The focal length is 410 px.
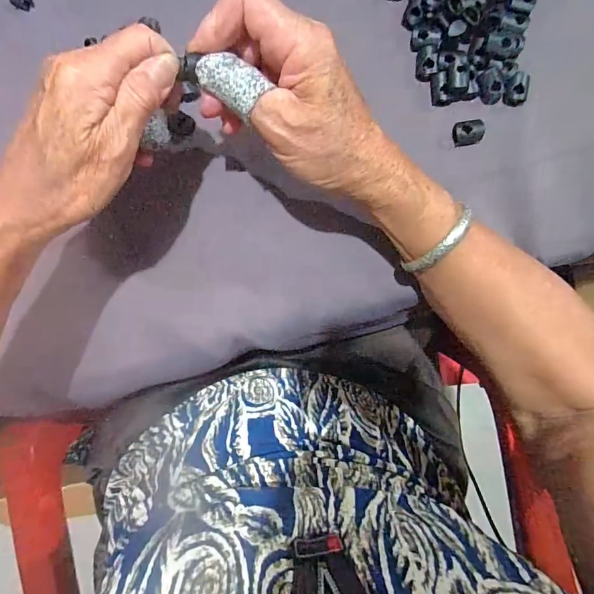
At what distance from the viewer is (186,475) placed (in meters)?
0.305

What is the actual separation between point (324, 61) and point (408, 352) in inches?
11.18

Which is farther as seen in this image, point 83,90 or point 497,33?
point 497,33

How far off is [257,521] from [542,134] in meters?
0.320

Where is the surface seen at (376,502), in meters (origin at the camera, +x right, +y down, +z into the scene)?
(0.048, 0.126, 0.255)

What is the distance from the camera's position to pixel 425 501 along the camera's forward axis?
0.267 metres

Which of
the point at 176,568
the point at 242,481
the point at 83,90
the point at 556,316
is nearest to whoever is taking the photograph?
the point at 83,90

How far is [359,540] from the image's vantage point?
9.01 inches

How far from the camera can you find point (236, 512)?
0.245 meters

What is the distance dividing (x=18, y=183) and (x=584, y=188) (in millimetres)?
357

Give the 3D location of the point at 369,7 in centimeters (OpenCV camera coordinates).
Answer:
(6.7, -26.8, 37.6)

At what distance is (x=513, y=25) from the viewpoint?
0.936 feet

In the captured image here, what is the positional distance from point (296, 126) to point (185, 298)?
157mm

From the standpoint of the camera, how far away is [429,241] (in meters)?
0.245

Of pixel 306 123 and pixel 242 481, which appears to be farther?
pixel 242 481

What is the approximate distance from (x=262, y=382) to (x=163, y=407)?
0.099 m

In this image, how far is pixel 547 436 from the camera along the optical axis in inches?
11.06

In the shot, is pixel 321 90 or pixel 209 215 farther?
pixel 209 215

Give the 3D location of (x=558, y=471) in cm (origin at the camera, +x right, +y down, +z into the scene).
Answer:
(16.7, 11.2, 26.6)

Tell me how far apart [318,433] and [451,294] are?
0.458 ft

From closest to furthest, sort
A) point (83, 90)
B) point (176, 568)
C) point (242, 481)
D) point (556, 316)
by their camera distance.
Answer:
point (83, 90) < point (176, 568) < point (556, 316) < point (242, 481)

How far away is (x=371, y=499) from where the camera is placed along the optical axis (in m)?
0.256

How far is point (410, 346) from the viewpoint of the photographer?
406 millimetres
